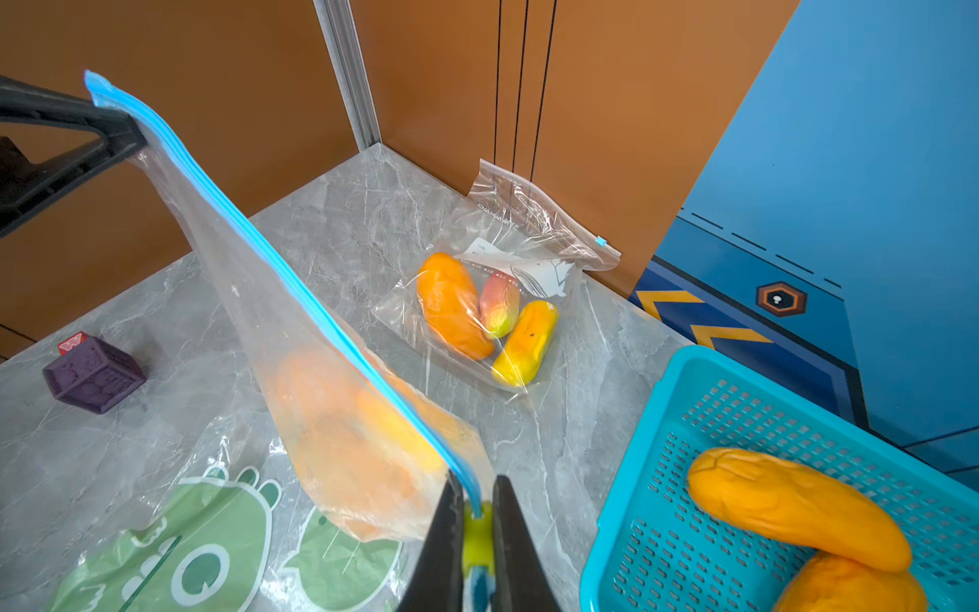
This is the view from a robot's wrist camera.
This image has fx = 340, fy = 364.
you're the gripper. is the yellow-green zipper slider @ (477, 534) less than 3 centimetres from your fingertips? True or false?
True
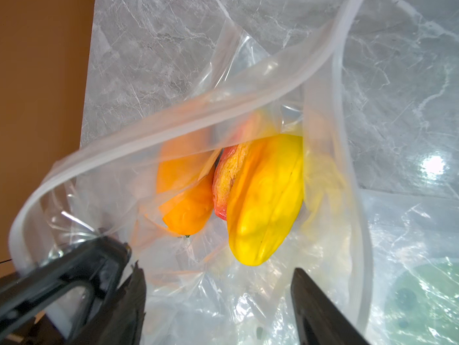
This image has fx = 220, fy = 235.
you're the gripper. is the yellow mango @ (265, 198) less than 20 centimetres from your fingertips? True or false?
True
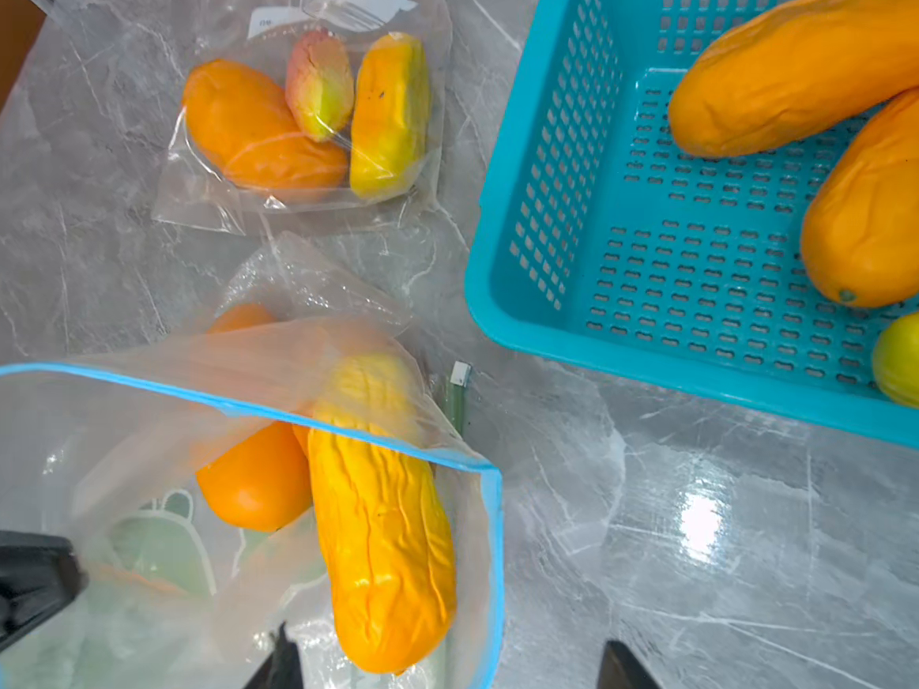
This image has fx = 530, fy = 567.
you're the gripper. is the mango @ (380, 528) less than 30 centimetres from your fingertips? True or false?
True
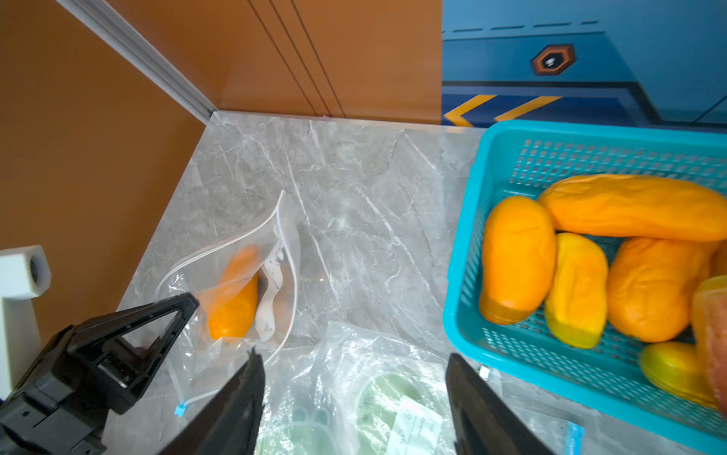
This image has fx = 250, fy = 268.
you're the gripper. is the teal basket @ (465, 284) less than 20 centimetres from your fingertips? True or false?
False
